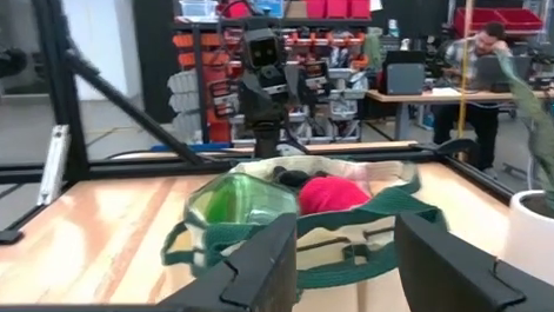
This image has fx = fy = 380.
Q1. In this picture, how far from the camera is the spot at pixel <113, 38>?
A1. 186.6 inches

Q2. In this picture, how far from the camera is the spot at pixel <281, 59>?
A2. 22.6 inches

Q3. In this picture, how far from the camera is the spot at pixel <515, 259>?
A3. 15.5 inches

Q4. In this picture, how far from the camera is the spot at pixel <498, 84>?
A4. 95.3 inches

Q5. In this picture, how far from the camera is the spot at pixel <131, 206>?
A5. 22.4 inches

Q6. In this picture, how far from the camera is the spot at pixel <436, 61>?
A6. 104.1 inches

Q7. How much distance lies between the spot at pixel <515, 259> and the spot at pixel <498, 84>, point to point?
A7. 95.7 inches

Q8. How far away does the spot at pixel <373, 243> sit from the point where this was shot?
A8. 9.6 inches

